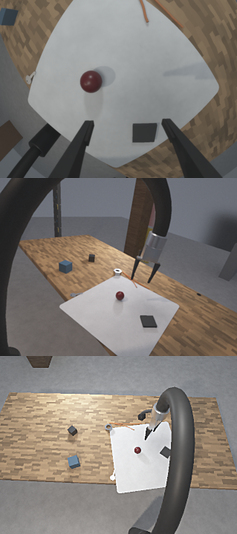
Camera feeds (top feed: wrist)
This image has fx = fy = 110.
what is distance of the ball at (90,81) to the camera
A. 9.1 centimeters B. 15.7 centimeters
B
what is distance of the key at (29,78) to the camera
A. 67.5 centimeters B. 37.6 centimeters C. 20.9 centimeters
C
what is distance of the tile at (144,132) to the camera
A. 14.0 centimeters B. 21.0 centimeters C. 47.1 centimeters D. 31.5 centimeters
B
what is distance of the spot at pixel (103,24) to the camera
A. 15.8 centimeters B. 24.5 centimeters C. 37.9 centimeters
A
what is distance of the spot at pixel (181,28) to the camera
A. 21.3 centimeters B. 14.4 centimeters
B
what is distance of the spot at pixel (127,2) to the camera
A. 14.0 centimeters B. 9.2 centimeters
A
